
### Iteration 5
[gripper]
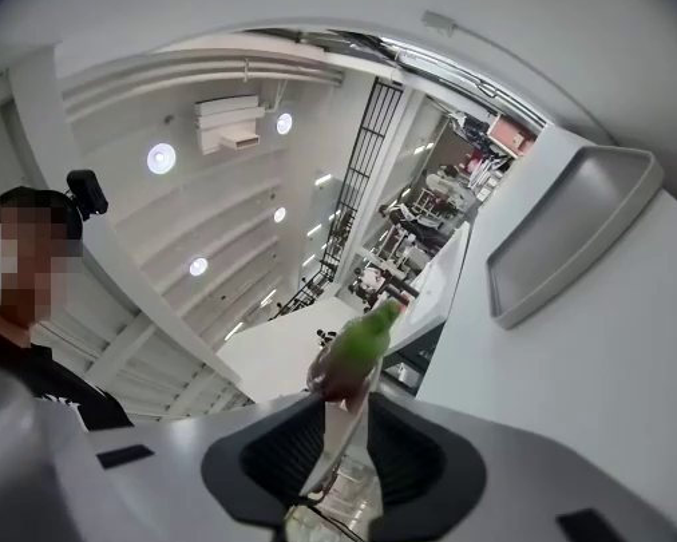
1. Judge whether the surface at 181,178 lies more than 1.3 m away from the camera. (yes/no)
Yes.
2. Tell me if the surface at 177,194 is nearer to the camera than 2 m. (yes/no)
No.
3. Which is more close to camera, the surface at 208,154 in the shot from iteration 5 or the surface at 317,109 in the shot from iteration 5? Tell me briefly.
The surface at 208,154 in the shot from iteration 5 is closer.
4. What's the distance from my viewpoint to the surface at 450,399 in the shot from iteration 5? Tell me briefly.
About 0.35 m from the camera.

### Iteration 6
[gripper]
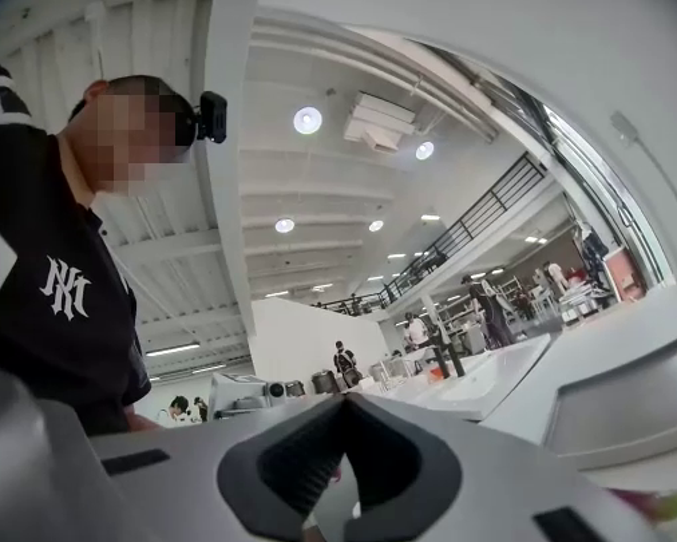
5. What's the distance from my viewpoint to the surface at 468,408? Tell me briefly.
Roughly 0.50 m.
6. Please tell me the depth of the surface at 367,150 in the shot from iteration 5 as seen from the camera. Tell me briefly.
The surface at 367,150 in the shot from iteration 5 sits about 5.17 m away.
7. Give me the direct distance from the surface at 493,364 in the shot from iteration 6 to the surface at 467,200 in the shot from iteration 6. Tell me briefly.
Somewhere around 5.35 m.
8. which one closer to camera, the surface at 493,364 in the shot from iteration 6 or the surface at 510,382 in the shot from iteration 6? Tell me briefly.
Should be the surface at 510,382 in the shot from iteration 6.
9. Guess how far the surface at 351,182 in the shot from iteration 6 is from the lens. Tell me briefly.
5.09 m, roughly.
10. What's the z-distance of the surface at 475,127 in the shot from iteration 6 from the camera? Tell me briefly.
Roughly 3.89 m.
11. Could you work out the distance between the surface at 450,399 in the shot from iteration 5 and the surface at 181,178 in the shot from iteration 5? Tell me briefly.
About 4.90 m apart.
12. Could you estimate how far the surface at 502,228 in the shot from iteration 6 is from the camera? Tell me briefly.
Roughly 4.17 m.
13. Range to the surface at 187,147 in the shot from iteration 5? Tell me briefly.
3.09 m from the camera.
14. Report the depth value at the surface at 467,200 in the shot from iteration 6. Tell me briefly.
About 4.78 m from the camera.
